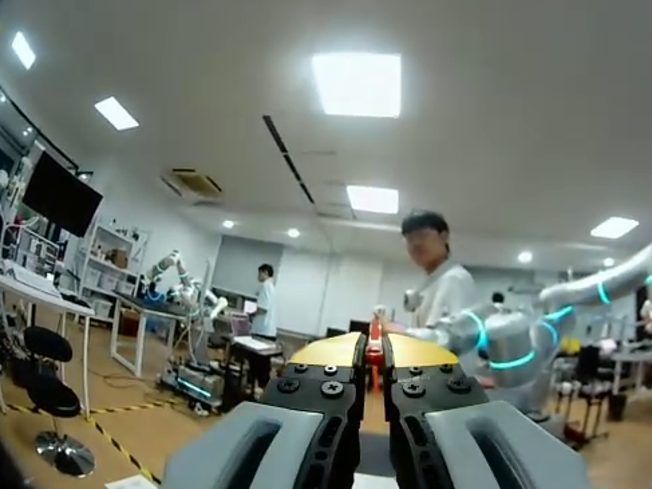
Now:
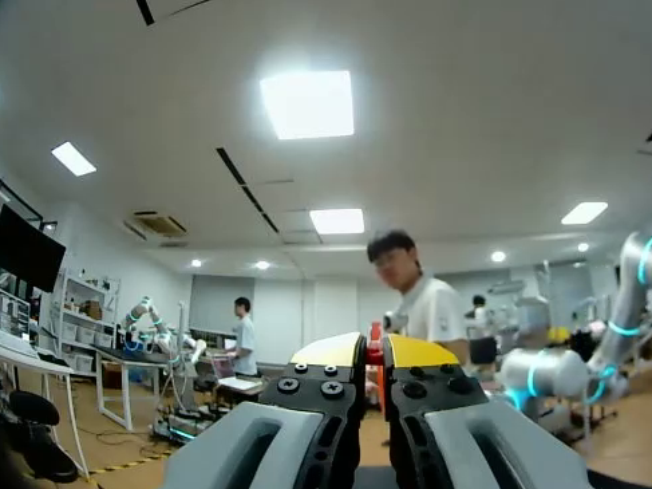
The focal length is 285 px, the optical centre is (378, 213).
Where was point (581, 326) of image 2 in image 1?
[593, 341]
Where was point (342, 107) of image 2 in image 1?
[389, 90]
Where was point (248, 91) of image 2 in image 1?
[298, 65]
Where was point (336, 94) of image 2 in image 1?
[385, 76]
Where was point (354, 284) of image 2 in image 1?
[380, 263]
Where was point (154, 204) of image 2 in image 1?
[193, 162]
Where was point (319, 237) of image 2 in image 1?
[352, 213]
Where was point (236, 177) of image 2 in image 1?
[279, 145]
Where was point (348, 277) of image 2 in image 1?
[375, 256]
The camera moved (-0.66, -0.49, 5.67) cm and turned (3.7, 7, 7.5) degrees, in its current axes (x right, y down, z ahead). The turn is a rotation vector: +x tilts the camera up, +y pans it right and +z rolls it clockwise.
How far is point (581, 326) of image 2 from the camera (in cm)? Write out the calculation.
Same point in image 1: (593, 341)
Lens distortion: too large to triangulate
Estimated depth ≈ 415.6 cm
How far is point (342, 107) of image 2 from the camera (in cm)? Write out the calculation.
Same point in image 1: (389, 90)
Lens distortion: too large to triangulate
Estimated depth ≈ 183.0 cm
